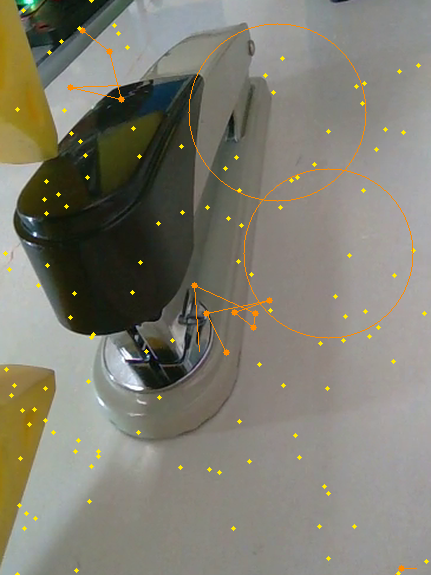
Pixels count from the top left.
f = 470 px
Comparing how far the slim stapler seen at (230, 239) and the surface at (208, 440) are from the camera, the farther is the slim stapler seen at (230, 239).
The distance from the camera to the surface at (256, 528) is 9.2 centimetres.
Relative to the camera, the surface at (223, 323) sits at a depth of 12.3 centimetres.
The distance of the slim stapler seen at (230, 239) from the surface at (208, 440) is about 6.1 centimetres.
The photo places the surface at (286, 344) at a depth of 11.6 centimetres.
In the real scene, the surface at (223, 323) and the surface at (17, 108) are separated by 7.3 centimetres, point to point.
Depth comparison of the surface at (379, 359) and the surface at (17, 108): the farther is the surface at (379, 359).
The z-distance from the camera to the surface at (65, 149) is 9.1 centimetres.
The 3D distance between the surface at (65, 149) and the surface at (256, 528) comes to 8.3 centimetres.
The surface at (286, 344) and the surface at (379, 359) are 2.2 centimetres apart.
